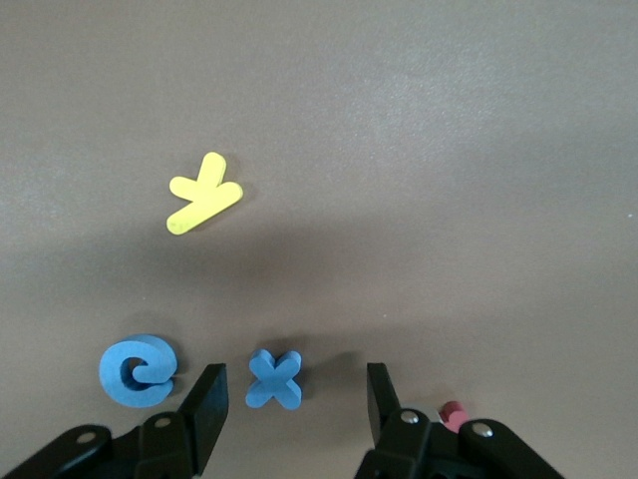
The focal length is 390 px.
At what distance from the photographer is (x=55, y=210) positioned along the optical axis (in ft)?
0.538

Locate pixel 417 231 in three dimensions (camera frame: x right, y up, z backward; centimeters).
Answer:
(4.1, 0.4, -16.5)

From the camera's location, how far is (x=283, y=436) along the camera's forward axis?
7.06 inches

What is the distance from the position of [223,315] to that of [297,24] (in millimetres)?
125

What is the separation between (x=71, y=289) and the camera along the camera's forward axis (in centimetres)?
16.9

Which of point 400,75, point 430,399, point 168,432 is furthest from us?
point 430,399

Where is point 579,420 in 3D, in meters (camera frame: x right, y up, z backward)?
(0.121, -0.084, -0.178)

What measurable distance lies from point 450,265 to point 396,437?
84 millimetres

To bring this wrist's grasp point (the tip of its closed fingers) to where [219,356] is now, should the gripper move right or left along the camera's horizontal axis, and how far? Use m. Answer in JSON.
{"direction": "left", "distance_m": 0.035}

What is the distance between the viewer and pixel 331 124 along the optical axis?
0.520 ft

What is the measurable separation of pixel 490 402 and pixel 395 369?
0.157 ft

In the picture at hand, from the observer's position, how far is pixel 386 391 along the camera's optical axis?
130mm

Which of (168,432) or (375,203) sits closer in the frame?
(168,432)

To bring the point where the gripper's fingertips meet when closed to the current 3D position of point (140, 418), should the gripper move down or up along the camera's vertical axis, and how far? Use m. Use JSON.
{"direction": "down", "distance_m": 0.023}

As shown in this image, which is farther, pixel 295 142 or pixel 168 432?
pixel 295 142

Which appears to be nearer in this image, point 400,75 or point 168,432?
point 168,432

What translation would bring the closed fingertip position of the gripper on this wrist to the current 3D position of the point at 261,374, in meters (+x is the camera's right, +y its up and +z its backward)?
(-0.015, 0.002, -0.003)

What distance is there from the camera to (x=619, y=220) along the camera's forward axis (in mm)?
164

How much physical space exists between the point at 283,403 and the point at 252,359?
2.4 centimetres

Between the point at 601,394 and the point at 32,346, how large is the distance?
26.1 cm

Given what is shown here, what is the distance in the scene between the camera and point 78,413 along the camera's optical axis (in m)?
0.178

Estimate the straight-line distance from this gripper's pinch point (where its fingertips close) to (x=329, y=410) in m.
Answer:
0.027

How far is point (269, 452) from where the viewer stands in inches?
7.11

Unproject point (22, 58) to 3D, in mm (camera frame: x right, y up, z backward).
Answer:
(-121, 74, -155)

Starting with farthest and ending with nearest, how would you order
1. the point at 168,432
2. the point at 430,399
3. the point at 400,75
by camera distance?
the point at 430,399, the point at 400,75, the point at 168,432

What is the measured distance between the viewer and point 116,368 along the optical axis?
0.547ft

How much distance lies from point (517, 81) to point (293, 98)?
0.092 m
